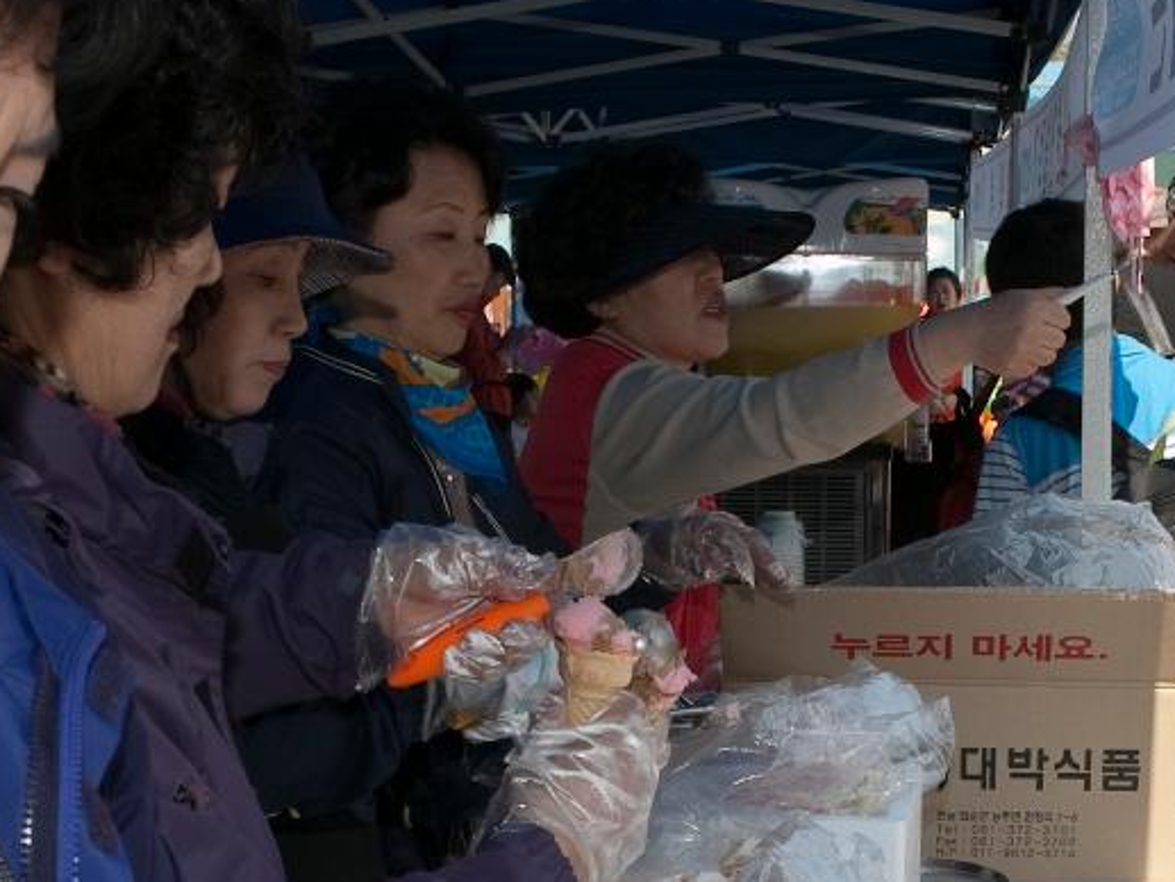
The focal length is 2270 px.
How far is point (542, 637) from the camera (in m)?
1.53
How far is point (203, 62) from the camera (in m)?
1.22
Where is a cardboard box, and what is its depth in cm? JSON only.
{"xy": [1019, 717], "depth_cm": 213.4}
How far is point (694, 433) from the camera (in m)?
2.03
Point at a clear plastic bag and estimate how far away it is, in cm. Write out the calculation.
Location: (1039, 551)
Endpoints: (842, 580), (1173, 542)
Span in pixels = √((1173 − 842)² + (580 − 542)²) = 333 px
Real span ≈ 35.1 cm
Depth = focal length × real span ÷ span in pixels = 2270 × 35.1 ÷ 333 = 239.3 cm
